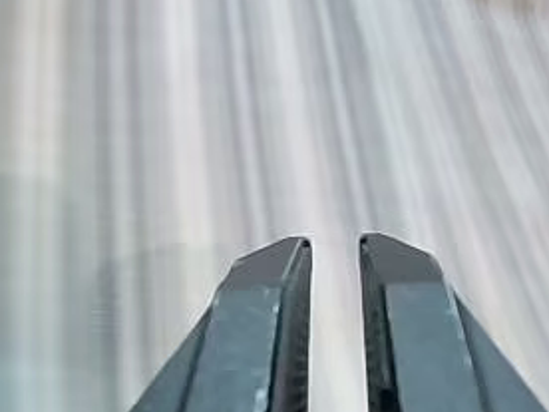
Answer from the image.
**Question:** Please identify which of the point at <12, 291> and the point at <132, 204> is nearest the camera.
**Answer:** The point at <12, 291>

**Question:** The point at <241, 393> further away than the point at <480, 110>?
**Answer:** No

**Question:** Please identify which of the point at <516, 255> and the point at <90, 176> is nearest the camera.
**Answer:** The point at <90, 176>

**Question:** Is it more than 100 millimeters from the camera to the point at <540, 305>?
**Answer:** Yes

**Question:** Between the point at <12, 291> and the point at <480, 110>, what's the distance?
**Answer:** 201 millimeters

